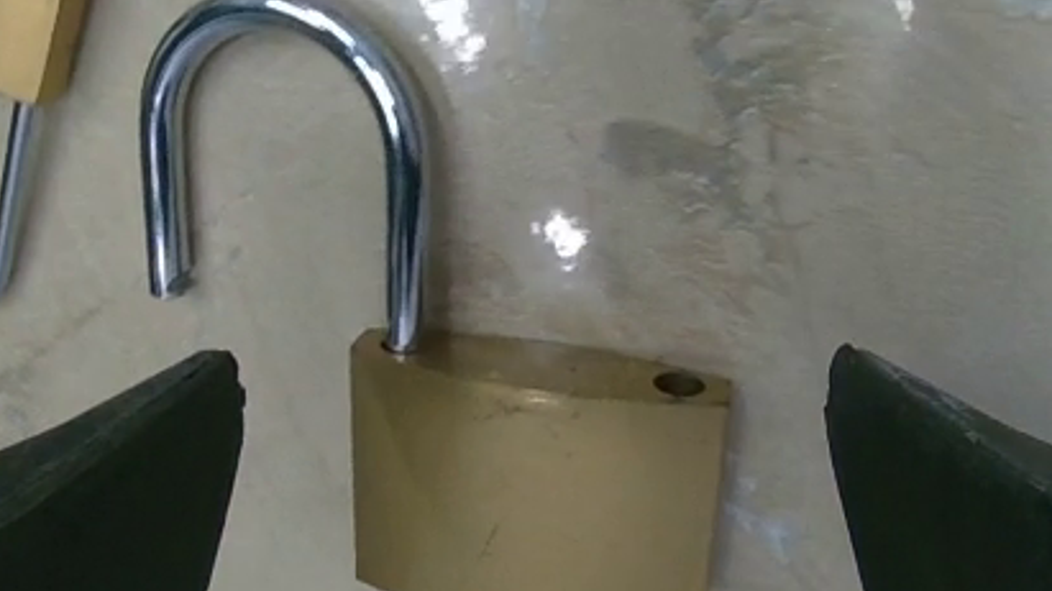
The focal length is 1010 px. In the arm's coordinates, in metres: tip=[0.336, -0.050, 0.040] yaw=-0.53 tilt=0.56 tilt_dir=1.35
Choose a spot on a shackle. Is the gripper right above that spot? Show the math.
Shackle: pixel (239, 11)
Going straight down, the gripper lands at: (565, 293)
Gap right in the image ≈ -0.055 m
Gap up in the image ≈ 0.048 m
Image right, in the arm's axes = (cos(yaw), sin(yaw)) = (cos(-0.53), sin(-0.53)) = (0.863, -0.506)
Image up, in the arm's axes = (-sin(yaw), cos(yaw)) = (0.506, 0.863)
Move = gap right × image right + gap up × image up = -0.055 × (0.863, -0.506) + 0.048 × (0.506, 0.863) = (-0.023, 0.069) m
Target = tip + move = (0.336, -0.050) + (-0.023, 0.069) = (0.313, 0.019) m
Distance to move = √((-0.023)² + 0.069²) = 0.073 m
Lined up (within 0.02 m)? 0.073 ≥ 0.02, so no
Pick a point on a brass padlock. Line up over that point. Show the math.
Brass padlock: pixel (538, 479)
Going straight down, the gripper lands at: (565, 293)
Gap right in the image ≈ -0.002 m
Gap up in the image ≈ -0.027 m
Image right, in the arm's axes = (cos(yaw), sin(yaw)) = (cos(-0.53), sin(-0.53)) = (0.863, -0.506)
Image up, in the arm's axes = (-sin(yaw), cos(yaw)) = (0.506, 0.863)
Move = gap right × image right + gap up × image up = -0.002 × (0.863, -0.506) + (-0.027) × (0.506, 0.863) = (-0.015, -0.022) m
Target = tip + move = (0.336, -0.050) + (-0.015, -0.022) = (0.321, -0.072) m
Distance to move = √((-0.015)² + (-0.022)²) = 0.027 m
Lined up before moving (within 0.02 m)? 0.027 ≥ 0.02, so no
